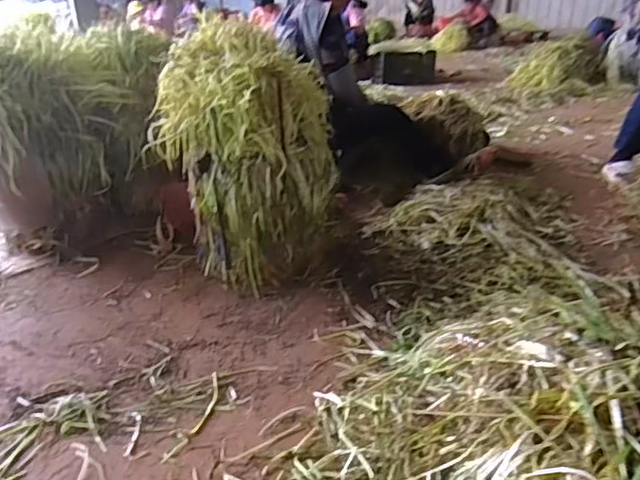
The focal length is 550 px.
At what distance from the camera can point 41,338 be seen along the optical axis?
1391 millimetres

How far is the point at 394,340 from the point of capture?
1350mm

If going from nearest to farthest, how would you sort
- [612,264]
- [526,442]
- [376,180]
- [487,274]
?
[526,442] → [487,274] → [612,264] → [376,180]

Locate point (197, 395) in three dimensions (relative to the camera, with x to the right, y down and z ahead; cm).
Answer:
(-27.1, 34.4, 119.4)

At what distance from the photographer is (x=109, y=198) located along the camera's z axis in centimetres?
193.4

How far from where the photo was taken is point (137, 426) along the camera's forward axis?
110.4 centimetres

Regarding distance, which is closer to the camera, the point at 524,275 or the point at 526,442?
the point at 526,442

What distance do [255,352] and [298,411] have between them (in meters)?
0.239

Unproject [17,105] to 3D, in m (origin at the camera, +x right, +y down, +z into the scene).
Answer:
(-0.890, -0.397, 1.585)

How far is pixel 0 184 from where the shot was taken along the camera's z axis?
1662mm

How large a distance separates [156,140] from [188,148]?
92 millimetres

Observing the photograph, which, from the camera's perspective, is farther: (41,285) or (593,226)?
(593,226)

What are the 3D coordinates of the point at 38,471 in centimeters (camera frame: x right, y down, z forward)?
(-52.8, 43.3, 99.6)

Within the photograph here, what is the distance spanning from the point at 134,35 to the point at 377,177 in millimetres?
1142

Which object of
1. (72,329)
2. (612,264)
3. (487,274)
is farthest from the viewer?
(612,264)

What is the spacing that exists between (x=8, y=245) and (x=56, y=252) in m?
0.174

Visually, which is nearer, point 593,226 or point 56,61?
point 56,61

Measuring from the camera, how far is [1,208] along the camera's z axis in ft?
5.679

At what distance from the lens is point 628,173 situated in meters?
2.253

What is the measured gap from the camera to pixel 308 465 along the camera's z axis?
1.015m

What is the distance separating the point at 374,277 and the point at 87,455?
0.935 meters

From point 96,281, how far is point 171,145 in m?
0.487

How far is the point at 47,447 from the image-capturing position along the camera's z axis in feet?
3.436
